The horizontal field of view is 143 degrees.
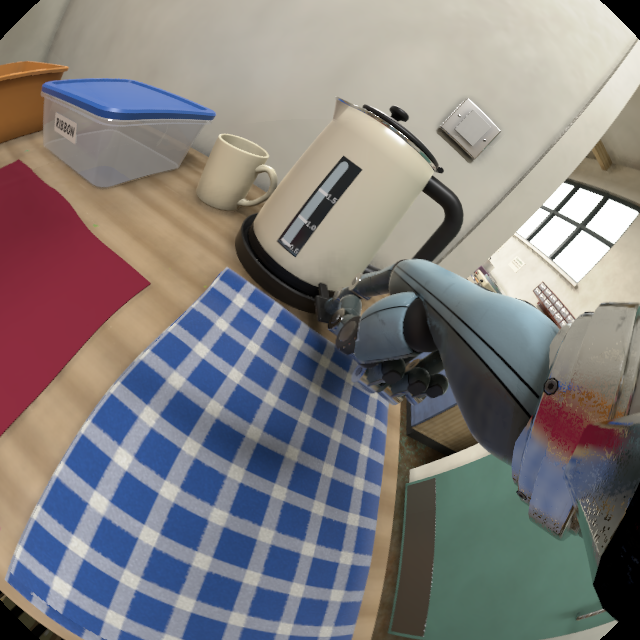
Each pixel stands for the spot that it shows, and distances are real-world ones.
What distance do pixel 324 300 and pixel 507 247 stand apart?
10.187 feet

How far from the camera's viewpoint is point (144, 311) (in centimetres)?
17.6

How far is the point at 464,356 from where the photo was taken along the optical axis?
64 mm

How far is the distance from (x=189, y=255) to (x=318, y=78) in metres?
0.392

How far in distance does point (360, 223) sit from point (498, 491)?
4.027ft

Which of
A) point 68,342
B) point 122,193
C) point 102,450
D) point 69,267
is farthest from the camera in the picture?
point 122,193

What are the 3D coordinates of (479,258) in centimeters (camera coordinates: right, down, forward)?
(32.0, -12.4, 43.6)

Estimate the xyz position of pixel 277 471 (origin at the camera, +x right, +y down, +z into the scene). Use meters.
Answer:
(-0.030, 0.108, 0.160)

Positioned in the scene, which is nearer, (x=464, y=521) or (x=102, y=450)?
(x=102, y=450)

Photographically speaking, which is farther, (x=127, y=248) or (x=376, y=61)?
(x=376, y=61)

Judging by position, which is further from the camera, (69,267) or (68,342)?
(69,267)

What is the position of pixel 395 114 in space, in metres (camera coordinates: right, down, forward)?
(0.080, -0.219, 0.203)

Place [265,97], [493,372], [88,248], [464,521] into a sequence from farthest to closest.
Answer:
[464,521]
[265,97]
[88,248]
[493,372]

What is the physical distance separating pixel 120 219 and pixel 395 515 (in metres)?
1.585

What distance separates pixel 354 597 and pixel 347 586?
0.046 ft

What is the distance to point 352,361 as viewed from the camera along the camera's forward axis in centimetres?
27.0

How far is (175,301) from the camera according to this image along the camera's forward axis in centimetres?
20.0

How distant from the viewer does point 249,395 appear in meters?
0.187

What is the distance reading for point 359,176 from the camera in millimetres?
206

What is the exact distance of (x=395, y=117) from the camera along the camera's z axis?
207 mm

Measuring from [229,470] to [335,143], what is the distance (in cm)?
28.4

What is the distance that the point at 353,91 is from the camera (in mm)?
319

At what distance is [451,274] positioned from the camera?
0.102 metres
